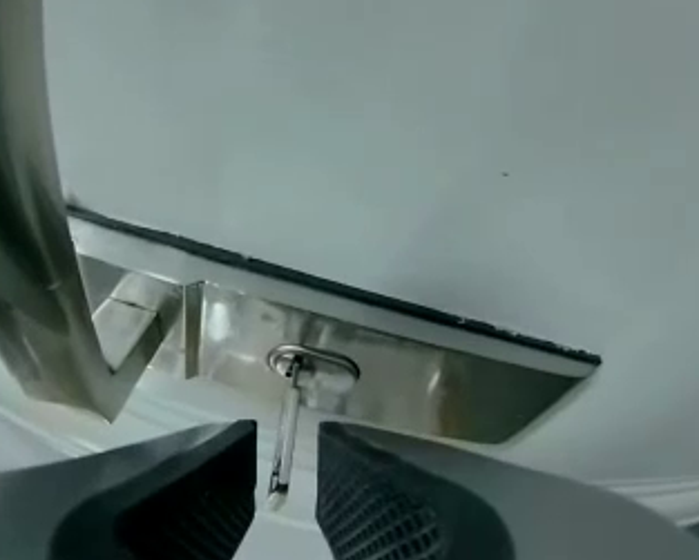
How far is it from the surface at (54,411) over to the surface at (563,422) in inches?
13 inches or so.
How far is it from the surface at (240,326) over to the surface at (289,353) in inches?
1 inch or so.
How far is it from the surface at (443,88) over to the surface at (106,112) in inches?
4 inches or so.
